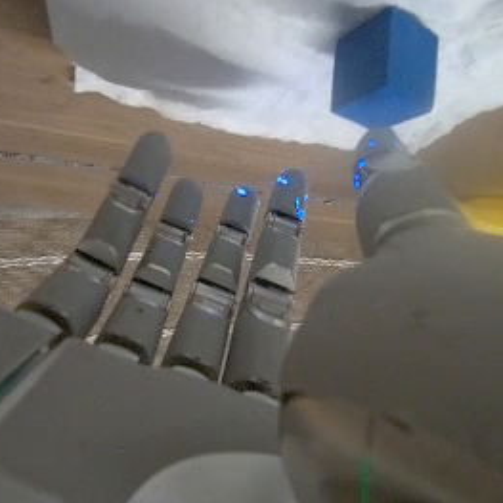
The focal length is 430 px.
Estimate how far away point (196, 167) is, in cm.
33.5
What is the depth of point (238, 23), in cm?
14.2
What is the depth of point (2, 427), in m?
0.06
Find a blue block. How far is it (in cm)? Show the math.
Position in the image: (383, 85)
Edge pixels: (335, 64), (434, 71)
Apparent size = √((434 - 335)² + (71 - 64)²) = 99 px
True size ≈ 3.3 cm
Distance = focal length · true size / apparent size = 430 · 3.3 / 99 = 14.3 cm
